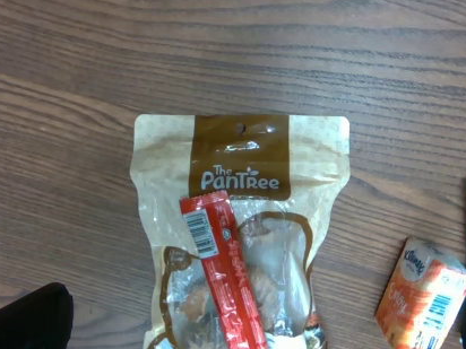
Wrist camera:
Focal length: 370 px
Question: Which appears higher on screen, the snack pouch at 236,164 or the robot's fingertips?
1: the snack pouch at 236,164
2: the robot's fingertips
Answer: 1

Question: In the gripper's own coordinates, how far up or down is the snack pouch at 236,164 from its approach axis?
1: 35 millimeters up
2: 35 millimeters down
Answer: 2

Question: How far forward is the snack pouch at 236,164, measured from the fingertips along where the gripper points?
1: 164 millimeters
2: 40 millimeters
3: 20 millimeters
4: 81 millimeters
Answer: 1

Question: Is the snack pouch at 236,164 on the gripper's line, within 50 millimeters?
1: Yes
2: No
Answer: 1

